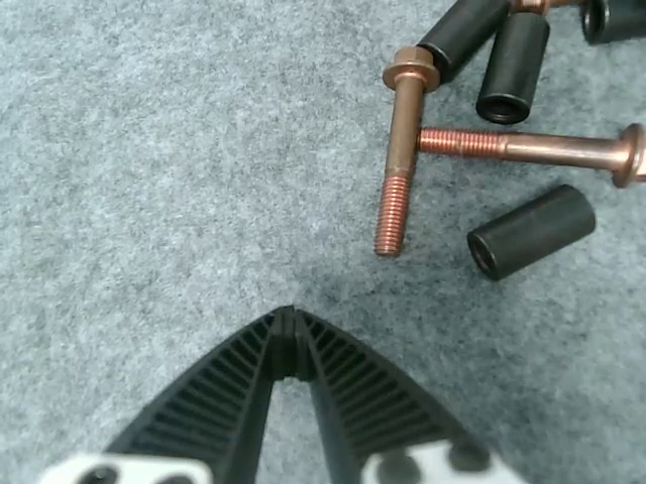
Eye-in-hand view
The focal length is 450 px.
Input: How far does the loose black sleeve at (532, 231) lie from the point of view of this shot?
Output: about 138 mm
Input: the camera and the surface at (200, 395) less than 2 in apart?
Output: nope
